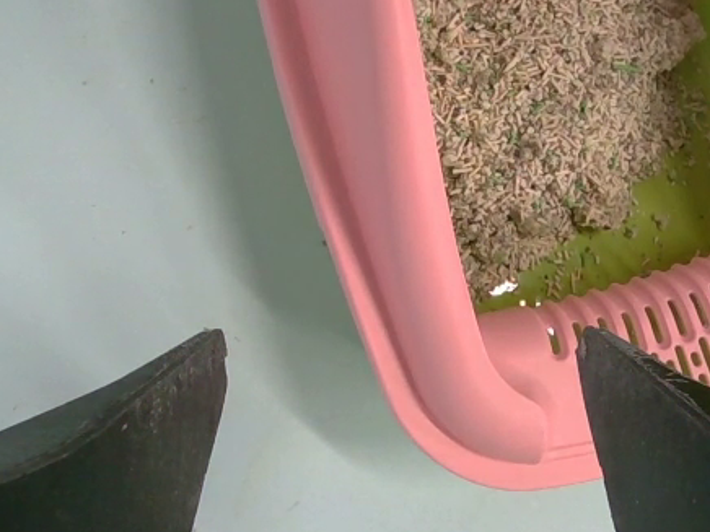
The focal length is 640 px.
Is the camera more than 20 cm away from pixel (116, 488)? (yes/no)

No

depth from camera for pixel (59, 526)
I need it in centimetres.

8.1

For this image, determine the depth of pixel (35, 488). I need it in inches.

3.0

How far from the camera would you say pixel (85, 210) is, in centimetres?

31.2

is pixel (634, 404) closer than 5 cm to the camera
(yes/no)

No

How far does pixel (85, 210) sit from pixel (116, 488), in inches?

9.6

